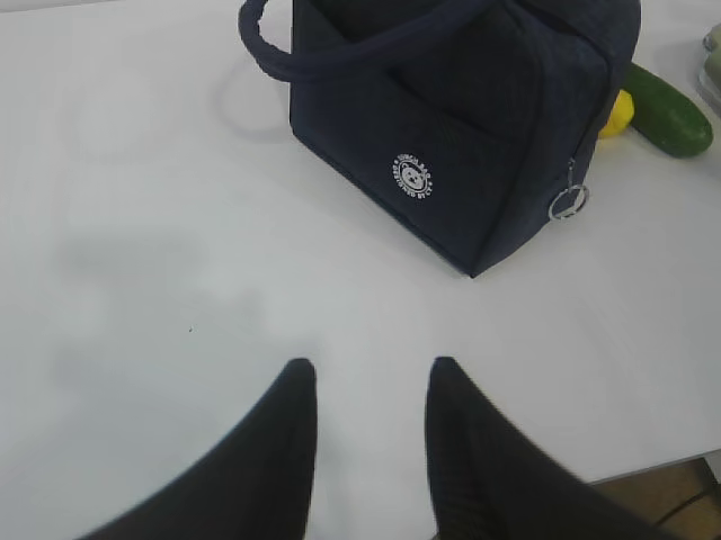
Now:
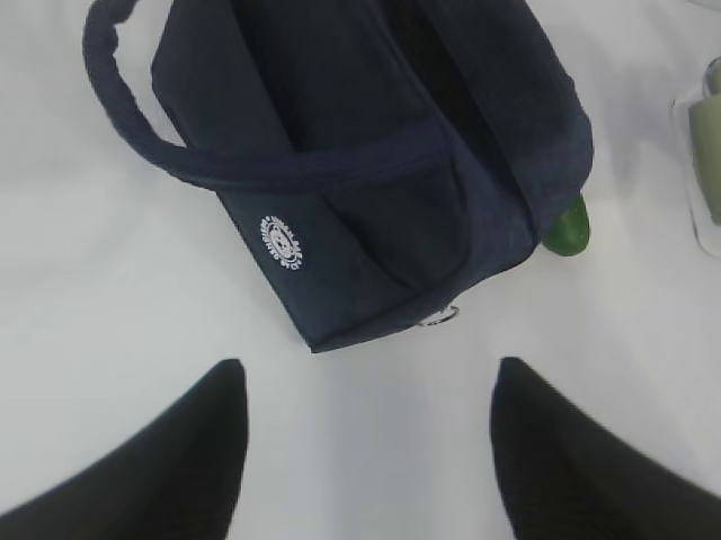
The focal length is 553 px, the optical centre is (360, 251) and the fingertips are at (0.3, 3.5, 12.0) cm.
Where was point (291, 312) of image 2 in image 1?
[436, 244]
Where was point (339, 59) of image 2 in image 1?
out of view
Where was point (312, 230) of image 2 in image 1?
[427, 139]
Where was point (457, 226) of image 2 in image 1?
[526, 45]
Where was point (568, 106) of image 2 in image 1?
out of view
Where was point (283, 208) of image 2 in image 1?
[402, 139]
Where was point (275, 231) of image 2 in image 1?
[405, 168]
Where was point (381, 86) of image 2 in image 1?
out of view
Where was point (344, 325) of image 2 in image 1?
[485, 231]
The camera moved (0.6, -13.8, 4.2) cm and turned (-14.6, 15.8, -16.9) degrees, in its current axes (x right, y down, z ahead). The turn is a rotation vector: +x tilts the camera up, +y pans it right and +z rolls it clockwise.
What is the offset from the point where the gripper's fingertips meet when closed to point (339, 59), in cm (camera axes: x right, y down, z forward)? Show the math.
Same point in image 1: out of view, so can't triangulate
Depth: about 21.6 cm
Right of the camera = (x - centre x) * depth / focal length = (339 - 360) * 21.6 / 553 = -0.8 cm
Down from the camera = (y - centre y) * depth / focal length = (59 - 251) * 21.6 / 553 = -7.5 cm
From the fingertips = (right, down, depth) - fingertips = (-0.8, -7.5, 21.6) - (0.3, 3.5, 12.0) = (-1.1, -11.0, 9.6) cm
Between the fingers? no
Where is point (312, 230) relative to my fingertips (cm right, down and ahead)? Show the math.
Same point in image 1: (427, 139)
Lens distortion: small
Without the rotation = (427, 139) rotated by (14.6, -15.8, 16.9) degrees = (329, -13)
Shift in y = -13 - 230 = -243 px
Pixels from centre = -13 - 251 = -264 px
Depth = (focal length * move down - pixels from centre * move ahead) / shift = (553 * (-13.8) - (-264) * 4.2) / (-243) = (-7631.4 - (-1108.8)) / (-243) = -6522.6 / (-243) = 26.8 cm
Right of the camera = (x - centre x) * depth / focal length = (312 - 360) * 26.8 / 553 = -2.3 cm
Down from the camera = (y - centre y) * depth / focal length = (230 - 251) * 26.8 / 553 = -1.0 cm
From the fingertips = (right, down, depth) - fingertips = (-2.3, -1.0, 26.8) - (0.3, 3.5, 12.0) = (-2.6, -4.5, 14.8) cm
Between the fingers? no
